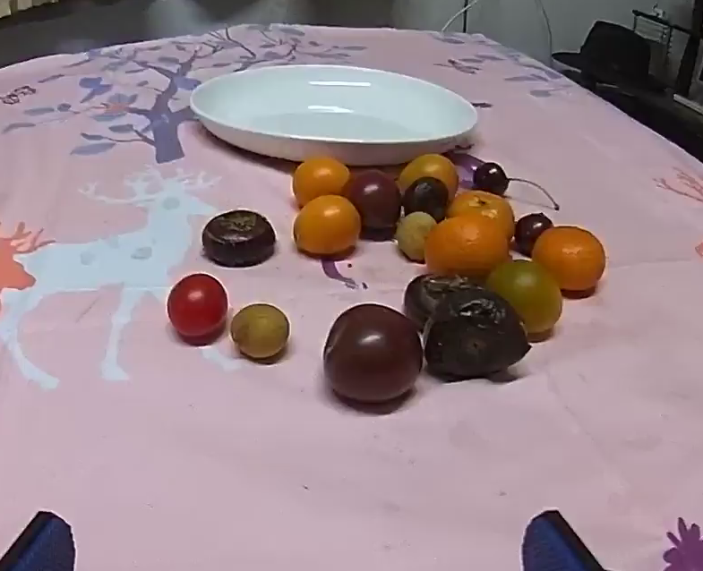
Say which is more distant from the camera: pixel [391, 268] or pixel [81, 201].
Answer: Pixel [81, 201]
Is distance camera to pixel [544, 109] smaller than 30 centimetres?
Answer: No
How much extra distance from the camera does pixel [369, 55] have compared with pixel [121, 404]?
Answer: 55 centimetres
Could you estimate how far pixel [310, 13] is from the camera?
Answer: 126 centimetres
Where along the depth axis is pixel [369, 115], counting from the camera?
Answer: 53 centimetres
